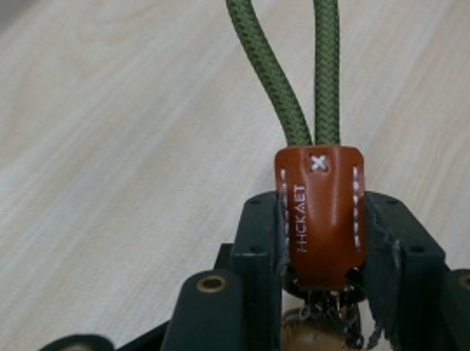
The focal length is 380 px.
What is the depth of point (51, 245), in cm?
14.6
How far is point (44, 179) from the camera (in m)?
0.156
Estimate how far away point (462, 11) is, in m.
0.193
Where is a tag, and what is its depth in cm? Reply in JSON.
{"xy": [319, 178], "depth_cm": 9.7}
